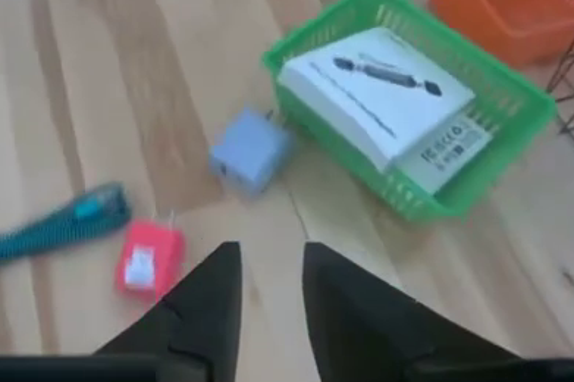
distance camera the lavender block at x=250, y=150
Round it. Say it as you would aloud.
Thirty-one centimetres
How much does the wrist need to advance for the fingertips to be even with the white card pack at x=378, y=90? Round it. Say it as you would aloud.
Nineteen centimetres
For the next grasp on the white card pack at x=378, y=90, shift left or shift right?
Right
